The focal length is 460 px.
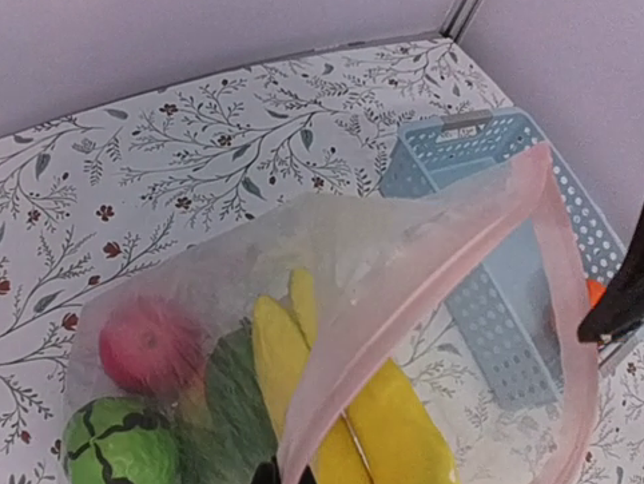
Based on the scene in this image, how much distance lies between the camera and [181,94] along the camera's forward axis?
478 millimetres

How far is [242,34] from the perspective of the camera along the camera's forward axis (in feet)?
1.656

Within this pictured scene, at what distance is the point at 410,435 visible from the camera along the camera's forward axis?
0.521 ft

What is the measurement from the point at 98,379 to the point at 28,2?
0.331 m

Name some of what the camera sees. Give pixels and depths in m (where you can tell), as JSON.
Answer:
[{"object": "red apple", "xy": [150, 342], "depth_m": 0.292}, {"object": "yellow bananas", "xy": [373, 448], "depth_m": 0.158}, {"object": "zipper", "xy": [436, 280]}]

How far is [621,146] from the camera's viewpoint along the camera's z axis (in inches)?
22.58

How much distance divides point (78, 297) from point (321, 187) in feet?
0.844

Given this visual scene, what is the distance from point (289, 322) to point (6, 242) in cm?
29.7

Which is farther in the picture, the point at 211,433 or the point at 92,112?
the point at 92,112

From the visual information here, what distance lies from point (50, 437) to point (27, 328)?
93mm

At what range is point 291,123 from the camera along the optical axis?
1.633ft

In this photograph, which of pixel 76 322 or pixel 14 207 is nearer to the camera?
pixel 76 322

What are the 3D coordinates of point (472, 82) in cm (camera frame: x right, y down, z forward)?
(23.4, -24.4, 64.9)

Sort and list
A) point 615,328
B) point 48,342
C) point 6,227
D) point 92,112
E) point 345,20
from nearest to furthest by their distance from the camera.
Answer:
point 615,328
point 48,342
point 6,227
point 92,112
point 345,20

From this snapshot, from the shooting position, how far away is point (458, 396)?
39.2 centimetres

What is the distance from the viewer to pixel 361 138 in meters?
0.516

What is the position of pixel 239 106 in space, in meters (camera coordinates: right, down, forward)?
(-0.091, -0.153, 0.491)

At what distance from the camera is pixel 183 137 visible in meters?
0.450
